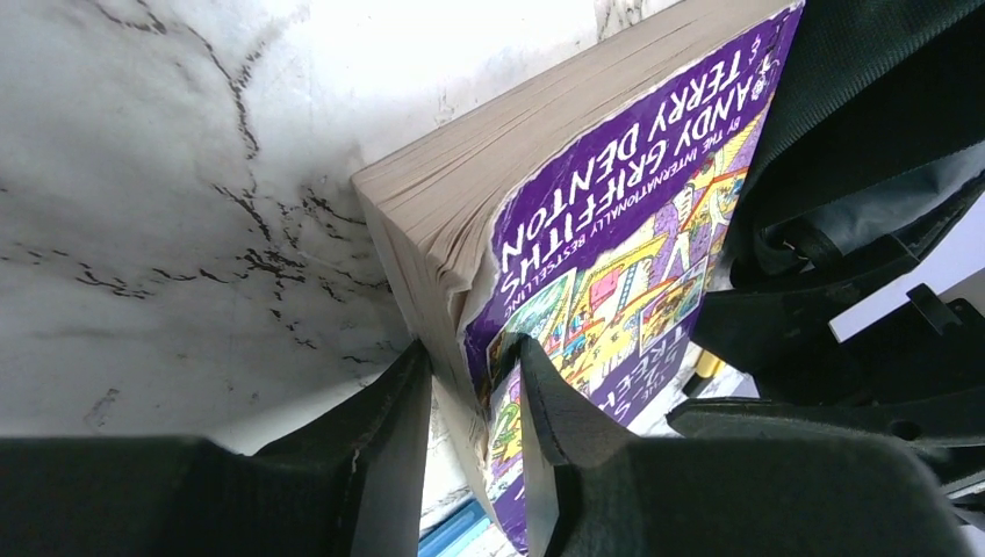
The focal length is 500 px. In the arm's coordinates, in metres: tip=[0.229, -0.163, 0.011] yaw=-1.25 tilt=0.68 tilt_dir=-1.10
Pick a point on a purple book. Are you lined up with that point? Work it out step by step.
Purple book: pixel (613, 223)
Where the gripper would land if lowered vertically: (463, 337)
Error right in the image: about 0.035 m
Error up in the image: about 0.039 m
Image right, in the arm's axes = (cos(yaw), sin(yaw)) = (cos(-1.25), sin(-1.25)) = (0.315, -0.949)
Image up, in the arm's axes = (-sin(yaw), cos(yaw)) = (0.949, 0.315)
Move = error right * image right + error up * image up = 0.035 * (0.315, -0.949) + 0.039 * (0.949, 0.315) = (0.048, -0.021) m
Target = tip + move = (0.229, -0.163) + (0.048, -0.021) = (0.277, -0.184) m
Distance to move = sqrt(0.048^2 + (-0.021)^2) = 0.052 m
Lined up (within 0.02 m)? 0.052 >= 0.02, so no
